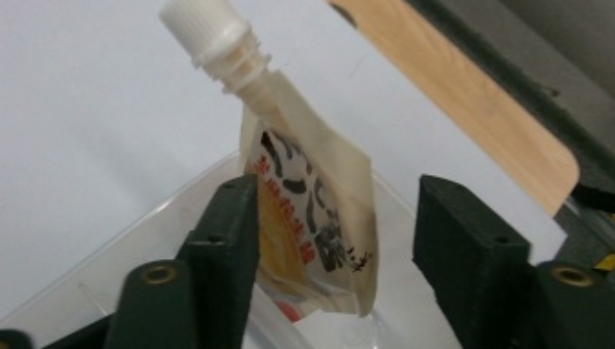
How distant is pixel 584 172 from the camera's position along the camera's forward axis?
1.182 m

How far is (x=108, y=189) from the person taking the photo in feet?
0.773

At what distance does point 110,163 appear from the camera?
24.2 cm

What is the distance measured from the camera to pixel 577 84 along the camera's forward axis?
4.339 ft

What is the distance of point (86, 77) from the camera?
26.1cm

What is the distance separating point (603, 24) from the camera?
4.878ft

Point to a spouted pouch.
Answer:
(311,209)

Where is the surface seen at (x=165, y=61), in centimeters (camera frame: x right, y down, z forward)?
(-10.0, -8.0, 27.9)

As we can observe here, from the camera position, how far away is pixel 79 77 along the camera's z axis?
260mm

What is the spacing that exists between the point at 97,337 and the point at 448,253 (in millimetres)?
68

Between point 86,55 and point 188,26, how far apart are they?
0.684ft

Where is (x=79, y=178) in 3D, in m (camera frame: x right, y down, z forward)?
(-0.136, 0.002, 0.234)

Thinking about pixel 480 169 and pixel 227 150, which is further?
pixel 480 169

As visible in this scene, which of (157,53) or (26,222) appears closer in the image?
(26,222)

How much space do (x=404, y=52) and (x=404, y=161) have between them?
0.124 metres

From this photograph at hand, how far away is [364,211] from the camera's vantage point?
8.9 centimetres

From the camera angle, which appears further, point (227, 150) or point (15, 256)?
point (227, 150)

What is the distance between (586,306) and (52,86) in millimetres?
293
